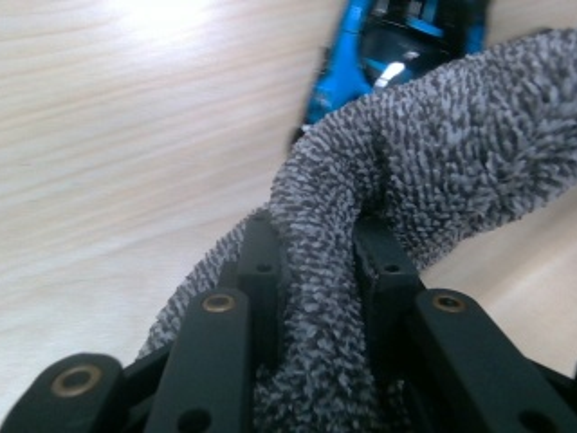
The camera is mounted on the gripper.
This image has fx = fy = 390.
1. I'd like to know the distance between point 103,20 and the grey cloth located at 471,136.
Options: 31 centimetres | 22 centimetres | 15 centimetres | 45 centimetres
15 centimetres
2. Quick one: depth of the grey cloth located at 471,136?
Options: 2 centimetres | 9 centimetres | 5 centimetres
9 centimetres
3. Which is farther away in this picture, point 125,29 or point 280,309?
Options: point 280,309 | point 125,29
point 125,29
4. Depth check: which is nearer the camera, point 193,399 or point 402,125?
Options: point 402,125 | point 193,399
point 193,399
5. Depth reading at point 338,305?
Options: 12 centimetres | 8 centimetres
8 centimetres
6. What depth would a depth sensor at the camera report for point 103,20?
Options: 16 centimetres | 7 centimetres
16 centimetres
